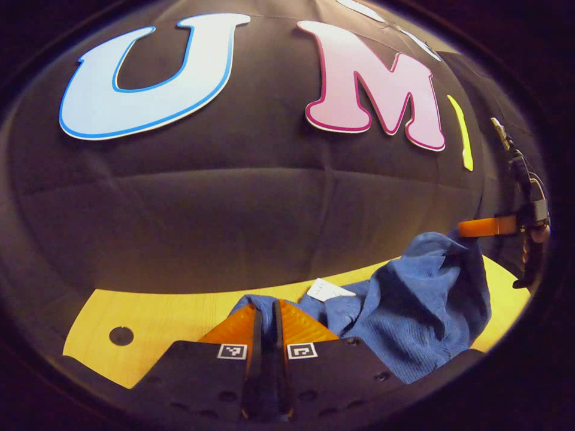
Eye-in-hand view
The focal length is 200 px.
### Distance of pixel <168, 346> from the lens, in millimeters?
193

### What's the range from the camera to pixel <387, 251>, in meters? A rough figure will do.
0.44

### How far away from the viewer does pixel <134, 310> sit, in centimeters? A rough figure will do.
24

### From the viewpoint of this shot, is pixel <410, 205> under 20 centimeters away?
No.

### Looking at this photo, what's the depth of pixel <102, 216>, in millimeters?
188

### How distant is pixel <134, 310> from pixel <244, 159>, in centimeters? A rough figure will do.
39

